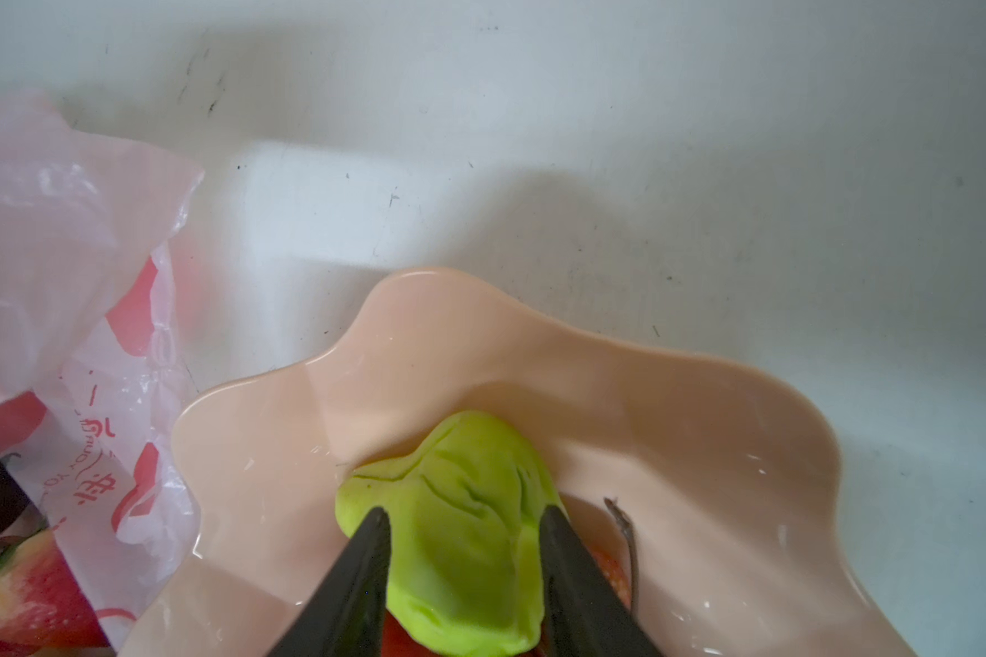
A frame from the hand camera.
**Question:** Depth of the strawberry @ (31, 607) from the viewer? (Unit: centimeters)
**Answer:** Estimated at 18.5 cm.

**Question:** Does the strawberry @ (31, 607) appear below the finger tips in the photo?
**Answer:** Yes.

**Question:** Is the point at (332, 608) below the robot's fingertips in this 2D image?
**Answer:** Yes.

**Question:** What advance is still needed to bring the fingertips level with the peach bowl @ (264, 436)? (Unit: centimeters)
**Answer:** Around 5.0 cm to go.

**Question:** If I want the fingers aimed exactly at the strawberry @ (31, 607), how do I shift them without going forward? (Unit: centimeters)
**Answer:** 21.2 cm left and 11.6 cm down, roughly.

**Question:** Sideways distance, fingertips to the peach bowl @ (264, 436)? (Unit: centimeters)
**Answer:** Looks like 7.7 cm left.

